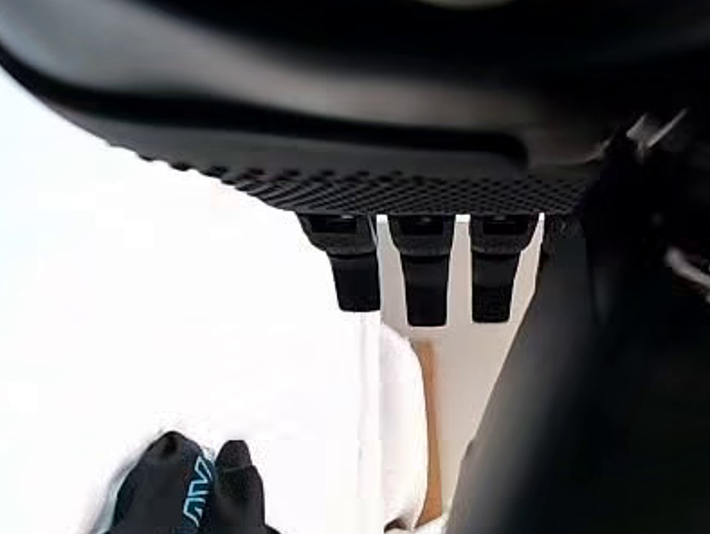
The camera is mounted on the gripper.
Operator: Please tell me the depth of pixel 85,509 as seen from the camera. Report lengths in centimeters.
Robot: Pixel 85,509 lies at roughly 41.6 centimeters from the camera.
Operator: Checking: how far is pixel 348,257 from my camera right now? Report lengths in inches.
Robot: Pixel 348,257 has a depth from the camera of 6.5 inches.
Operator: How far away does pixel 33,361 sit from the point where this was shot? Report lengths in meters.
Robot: From the viewpoint of this photo, pixel 33,361 is 0.383 meters away.
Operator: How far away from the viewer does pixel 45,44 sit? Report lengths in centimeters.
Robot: From where the picture was taken, pixel 45,44 is about 6.0 centimeters away.
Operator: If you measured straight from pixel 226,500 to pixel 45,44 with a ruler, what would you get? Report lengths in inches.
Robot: The estimated distance from pixel 45,44 to pixel 226,500 is 20.2 inches.
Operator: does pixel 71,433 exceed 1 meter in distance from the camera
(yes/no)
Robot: No.
